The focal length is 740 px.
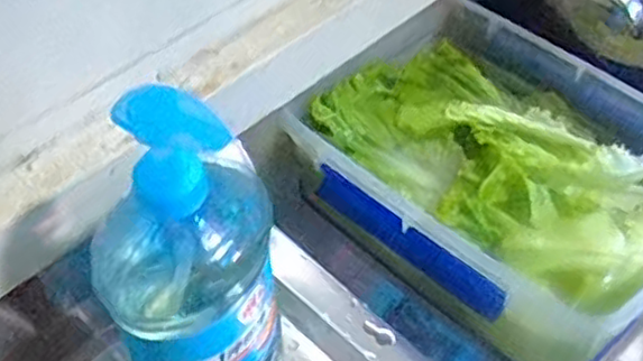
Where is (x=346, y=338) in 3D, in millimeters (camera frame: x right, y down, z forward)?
(18, 113, 534)

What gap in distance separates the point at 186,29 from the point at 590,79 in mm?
319

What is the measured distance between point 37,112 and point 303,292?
0.233m

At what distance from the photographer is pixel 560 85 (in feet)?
2.039

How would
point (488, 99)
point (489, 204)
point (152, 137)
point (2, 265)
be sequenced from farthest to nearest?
point (488, 99) → point (489, 204) → point (2, 265) → point (152, 137)

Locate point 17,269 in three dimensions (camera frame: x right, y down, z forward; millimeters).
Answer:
(-176, 52, 438)

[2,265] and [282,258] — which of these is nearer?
[2,265]

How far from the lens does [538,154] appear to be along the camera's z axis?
0.564 meters

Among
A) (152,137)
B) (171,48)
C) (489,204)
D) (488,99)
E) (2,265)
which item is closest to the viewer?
(152,137)

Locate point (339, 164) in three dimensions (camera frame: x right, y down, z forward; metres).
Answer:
(0.013, -0.012, 0.542)

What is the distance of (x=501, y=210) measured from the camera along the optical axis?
0.543 metres

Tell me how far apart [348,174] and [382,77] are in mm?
140

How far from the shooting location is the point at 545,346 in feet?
1.683

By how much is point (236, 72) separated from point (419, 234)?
0.166 m

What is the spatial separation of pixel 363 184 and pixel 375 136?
8.7 cm

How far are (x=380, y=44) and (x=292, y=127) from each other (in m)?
0.137

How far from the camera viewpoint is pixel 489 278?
487 mm

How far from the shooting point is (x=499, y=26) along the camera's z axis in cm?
63.8

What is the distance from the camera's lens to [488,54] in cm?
65.6

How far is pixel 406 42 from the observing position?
2.143 ft

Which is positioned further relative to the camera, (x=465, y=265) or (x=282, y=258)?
(x=282, y=258)

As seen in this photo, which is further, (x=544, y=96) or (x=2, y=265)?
(x=544, y=96)

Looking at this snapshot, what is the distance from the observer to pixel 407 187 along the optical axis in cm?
56.9
